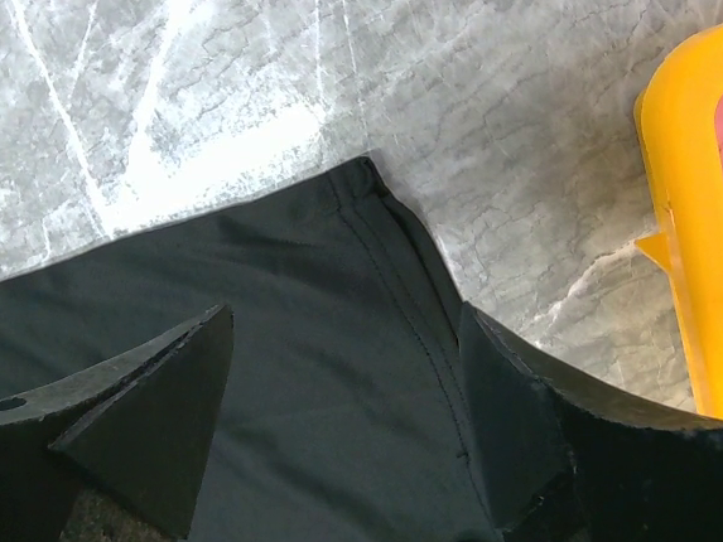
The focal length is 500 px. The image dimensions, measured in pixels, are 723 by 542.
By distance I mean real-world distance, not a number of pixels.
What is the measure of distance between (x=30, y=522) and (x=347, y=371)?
16.0 cm

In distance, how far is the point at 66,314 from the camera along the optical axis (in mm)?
231

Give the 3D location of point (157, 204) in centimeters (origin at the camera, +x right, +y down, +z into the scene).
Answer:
(-8.5, -2.8, 20.4)

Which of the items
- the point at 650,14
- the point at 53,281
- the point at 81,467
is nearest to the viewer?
the point at 81,467

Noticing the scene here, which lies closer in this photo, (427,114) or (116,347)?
(427,114)

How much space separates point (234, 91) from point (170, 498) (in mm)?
139

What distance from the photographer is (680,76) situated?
10.6cm

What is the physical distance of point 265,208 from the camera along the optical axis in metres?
0.198

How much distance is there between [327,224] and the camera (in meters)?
0.196

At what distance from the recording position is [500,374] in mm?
104

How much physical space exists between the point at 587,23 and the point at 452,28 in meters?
0.043

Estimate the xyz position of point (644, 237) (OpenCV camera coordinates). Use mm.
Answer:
(103, -12, 180)

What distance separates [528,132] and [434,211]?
43 millimetres

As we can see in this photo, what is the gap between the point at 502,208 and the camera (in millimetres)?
184

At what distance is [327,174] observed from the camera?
7.43 inches

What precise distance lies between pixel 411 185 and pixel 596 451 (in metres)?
0.136

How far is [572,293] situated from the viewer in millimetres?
192

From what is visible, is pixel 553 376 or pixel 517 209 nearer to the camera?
pixel 553 376

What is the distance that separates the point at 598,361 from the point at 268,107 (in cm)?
16.4

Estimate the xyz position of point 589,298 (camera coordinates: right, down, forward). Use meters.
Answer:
(0.088, 0.010, 0.191)

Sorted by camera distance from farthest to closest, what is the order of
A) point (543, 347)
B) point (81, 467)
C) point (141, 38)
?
point (543, 347)
point (141, 38)
point (81, 467)

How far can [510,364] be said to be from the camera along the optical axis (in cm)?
9.7

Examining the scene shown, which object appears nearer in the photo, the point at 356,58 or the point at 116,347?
the point at 356,58
